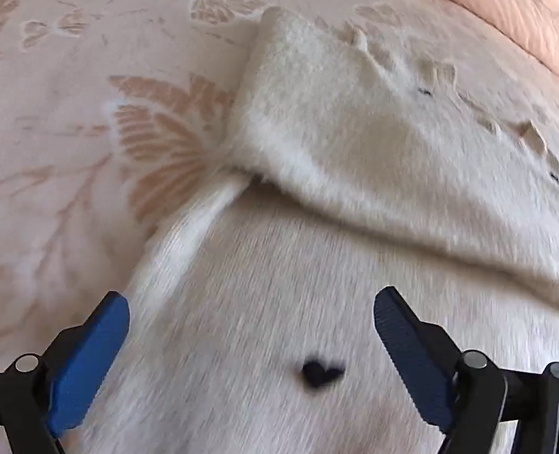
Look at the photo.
Query: What's the range from the camera to the spot at pixel <333, 57>? No need to be exact. Tell me briefly.
Result: The depth is 0.25 m.
Query: I'd like to know the distance between the spot at pixel <13, 237> and the spot at pixel <204, 331>. No need to be exact. Tell me briefly.
Result: Close to 0.10 m.
Query: Work out which of the spot at pixel <513, 95> and the spot at pixel <204, 331> is closer to the camera. Tell me briefly.
Result: Going with the spot at pixel <204, 331>.
Query: I'd like the distance from the camera to the spot at pixel <393, 318>. No need to be exact. Tell me briefly.
Result: 0.10 m, roughly.
Query: What is the distance between the camera and the spot at pixel <181, 358>? No need to be exact. Tell me briefly.
Result: I'd estimate 0.12 m.
Query: Camera-wise, the spot at pixel <345, 94> or the spot at pixel <13, 237>, which is closer? Tell me briefly.
Result: It looks like the spot at pixel <13, 237> is nearer.
